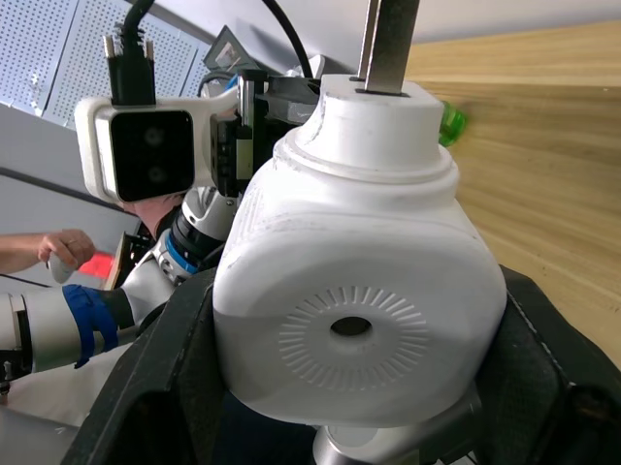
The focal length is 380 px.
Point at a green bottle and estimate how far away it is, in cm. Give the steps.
Pixel: (453, 118)
Opposite edges: (451, 144), (455, 106)
Size in the image = sqrt((455 - 451)^2 + (144 - 106)^2) = 38 px
Physical size: about 4.0 cm
Depth = focal length * physical size / size in the image = 380 * 4.0 / 38 = 40.0 cm
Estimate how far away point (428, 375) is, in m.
0.08
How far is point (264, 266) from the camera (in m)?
0.07
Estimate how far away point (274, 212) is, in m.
0.07
